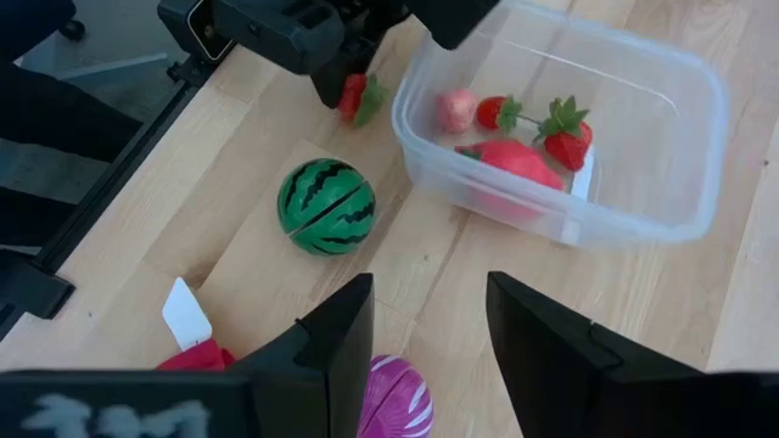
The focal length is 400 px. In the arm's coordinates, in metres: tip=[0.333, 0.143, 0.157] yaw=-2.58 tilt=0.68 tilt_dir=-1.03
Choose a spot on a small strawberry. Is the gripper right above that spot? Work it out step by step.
Small strawberry: at (499, 110)
Going straight down, the gripper lands at: (403, 324)
Offset right in the picture: about 0.069 m
Offset up in the picture: about 0.147 m
Picture right, in the arm's axes = (cos(yaw), sin(yaw)) = (cos(-2.58), sin(-2.58)) = (-0.846, -0.533)
Picture up, in the arm's axes = (-sin(yaw), cos(yaw)) = (0.533, -0.846)
Move = offset right * picture right + offset up * picture up = 0.069 * (-0.846, -0.533) + 0.147 * (0.533, -0.846) = (0.020, -0.161) m
Target = tip + move = (0.333, 0.143) + (0.020, -0.161) = (0.353, -0.018) m
Distance to move = sqrt(0.020^2 + (-0.161)^2) = 0.162 m
Lined up (within 0.02 m)? 0.162 >= 0.02, so no
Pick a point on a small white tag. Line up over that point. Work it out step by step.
Small white tag: at (185, 318)
Going straight down, the gripper lands at: (403, 324)
Offset right in the picture: about -0.137 m
Offset up in the picture: about 0.002 m
Picture right, in the arm's axes = (cos(yaw), sin(yaw)) = (cos(-2.58), sin(-2.58)) = (-0.846, -0.533)
Picture up, in the arm's axes = (-sin(yaw), cos(yaw)) = (0.533, -0.846)
Move = offset right * picture right + offset up * picture up = -0.137 * (-0.846, -0.533) + 0.002 * (0.533, -0.846) = (0.117, 0.071) m
Target = tip + move = (0.333, 0.143) + (0.117, 0.071) = (0.450, 0.214) m
Distance to move = sqrt(0.117^2 + 0.071^2) = 0.137 m
Lined up already (within 0.02 m)? 0.137 >= 0.02, so no
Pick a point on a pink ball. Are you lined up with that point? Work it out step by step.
Pink ball: at (458, 102)
Going straight down, the gripper lands at: (403, 324)
Offset right in the picture: about 0.039 m
Offset up in the picture: about 0.149 m
Picture right, in the arm's axes = (cos(yaw), sin(yaw)) = (cos(-2.58), sin(-2.58)) = (-0.846, -0.533)
Picture up, in the arm's axes = (-sin(yaw), cos(yaw)) = (0.533, -0.846)
Move = offset right * picture right + offset up * picture up = 0.039 * (-0.846, -0.533) + 0.149 * (0.533, -0.846) = (0.046, -0.147) m
Target = tip + move = (0.333, 0.143) + (0.046, -0.147) = (0.379, -0.004) m
Distance to move = sqrt(0.046^2 + (-0.147)^2) = 0.154 m
Lined up (within 0.02 m)? 0.154 >= 0.02, so no
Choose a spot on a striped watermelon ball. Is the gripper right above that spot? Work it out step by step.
Striped watermelon ball: at (325, 202)
Going straight down, the gripper lands at: (403, 324)
Offset right in the picture: about -0.046 m
Offset up in the picture: about 0.063 m
Picture right, in the arm's axes = (cos(yaw), sin(yaw)) = (cos(-2.58), sin(-2.58)) = (-0.846, -0.533)
Picture up, in the arm's axes = (-sin(yaw), cos(yaw)) = (0.533, -0.846)
Move = offset right * picture right + offset up * picture up = -0.046 * (-0.846, -0.533) + 0.063 * (0.533, -0.846) = (0.072, -0.029) m
Target = tip + move = (0.333, 0.143) + (0.072, -0.029) = (0.405, 0.114) m
Distance to move = sqrt(0.072^2 + (-0.029)^2) = 0.078 m
Lined up (within 0.02 m)? 0.078 >= 0.02, so no
